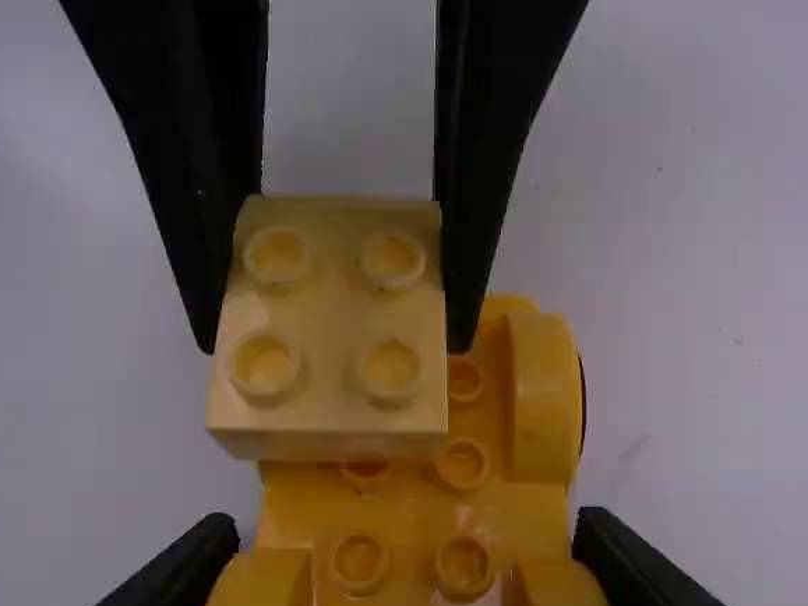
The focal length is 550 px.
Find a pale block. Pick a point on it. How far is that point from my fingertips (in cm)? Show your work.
Where the fingertips would meet: at (411, 542), depth ≈ 9.5 cm
Pale block: at (331, 327), depth ≈ 7.7 cm
Ahead = object depth − fingertip depth = 7.7 − 9.5 = -1.8 cm
Right of the fingertips ≈ -1.1 cm
Down from the fingertips ≈ -3.7 cm
Distance = √(ahead² + right² + down²) = √((-1.8)² + (-1.1)² + (-3.7)²) = 4.3 cm
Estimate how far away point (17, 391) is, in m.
0.128
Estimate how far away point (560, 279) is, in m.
0.143
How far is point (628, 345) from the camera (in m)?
0.131
